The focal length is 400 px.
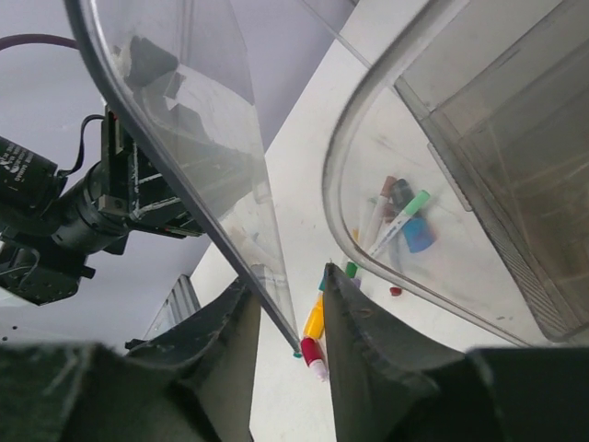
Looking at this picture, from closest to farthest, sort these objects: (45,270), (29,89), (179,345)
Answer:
(179,345) < (45,270) < (29,89)

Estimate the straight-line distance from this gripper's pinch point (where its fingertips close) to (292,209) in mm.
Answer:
528

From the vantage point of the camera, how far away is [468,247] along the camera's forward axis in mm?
400

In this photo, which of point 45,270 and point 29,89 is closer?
point 45,270

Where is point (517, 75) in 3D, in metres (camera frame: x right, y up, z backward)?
(0.179, 0.116, -0.316)

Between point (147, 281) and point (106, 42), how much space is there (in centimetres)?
88.0

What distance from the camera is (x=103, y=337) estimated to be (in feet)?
2.938

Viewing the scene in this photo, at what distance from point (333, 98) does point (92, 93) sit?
1.401 ft

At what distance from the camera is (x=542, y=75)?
12.25 inches

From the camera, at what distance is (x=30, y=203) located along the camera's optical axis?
29.2 cm

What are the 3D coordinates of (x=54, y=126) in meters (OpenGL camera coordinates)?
(-0.421, 0.165, -0.695)

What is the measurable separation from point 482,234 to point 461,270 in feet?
0.136

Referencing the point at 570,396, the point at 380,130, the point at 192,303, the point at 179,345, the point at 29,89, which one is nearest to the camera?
the point at 570,396

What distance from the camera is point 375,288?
47.0cm

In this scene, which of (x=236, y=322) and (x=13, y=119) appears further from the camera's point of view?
(x=13, y=119)

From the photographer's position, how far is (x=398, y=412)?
52 millimetres

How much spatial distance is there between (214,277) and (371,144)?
0.403 meters

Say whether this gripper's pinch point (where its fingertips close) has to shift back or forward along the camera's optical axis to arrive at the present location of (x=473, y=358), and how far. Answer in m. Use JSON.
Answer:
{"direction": "back", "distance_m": 0.116}

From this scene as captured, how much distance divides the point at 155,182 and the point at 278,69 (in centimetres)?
62.5

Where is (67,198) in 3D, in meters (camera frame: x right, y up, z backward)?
(-0.176, 0.017, -0.307)

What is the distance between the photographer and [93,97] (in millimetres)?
698

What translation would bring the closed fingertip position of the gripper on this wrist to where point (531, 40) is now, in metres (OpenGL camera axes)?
(0.185, 0.159, -0.157)

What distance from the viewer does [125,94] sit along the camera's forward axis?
0.081m

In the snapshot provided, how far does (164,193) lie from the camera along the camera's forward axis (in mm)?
259

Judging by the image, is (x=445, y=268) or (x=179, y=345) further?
(x=445, y=268)

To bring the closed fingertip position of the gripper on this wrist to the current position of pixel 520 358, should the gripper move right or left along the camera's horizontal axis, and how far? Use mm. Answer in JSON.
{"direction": "right", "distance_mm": 20}

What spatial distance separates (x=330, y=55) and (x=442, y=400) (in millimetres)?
846
